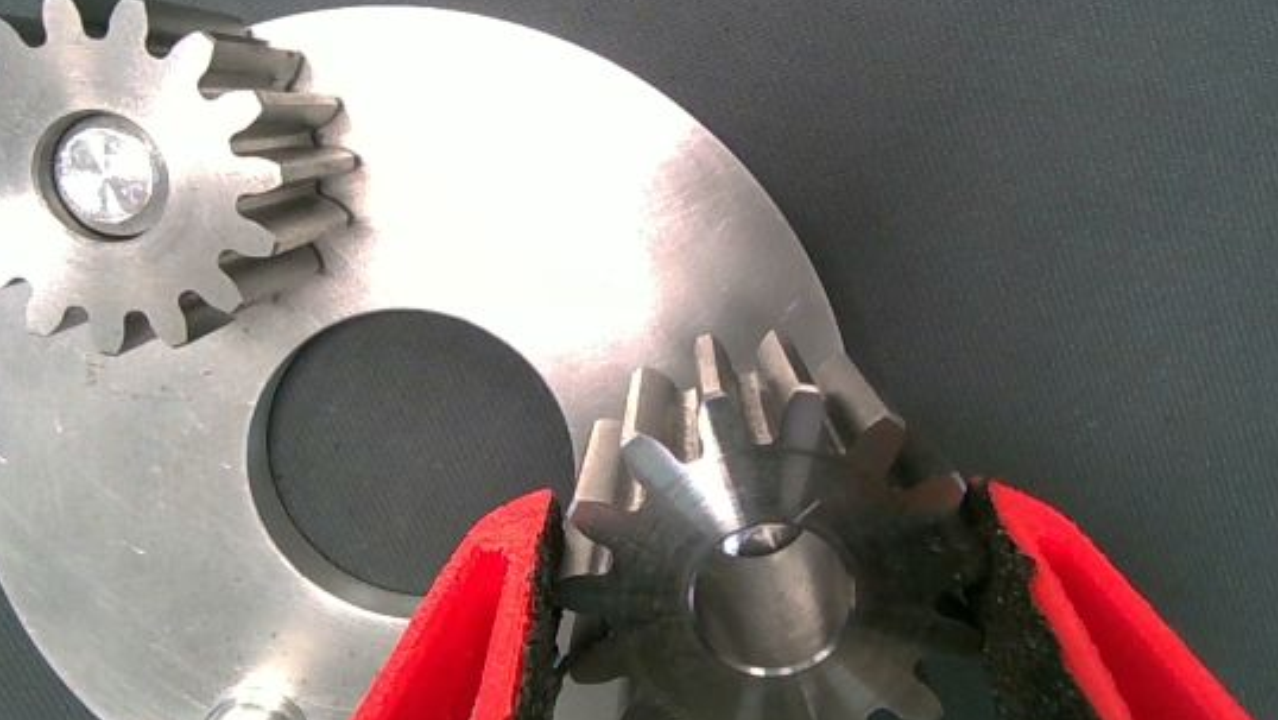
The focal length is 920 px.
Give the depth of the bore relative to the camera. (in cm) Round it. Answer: About 10 cm
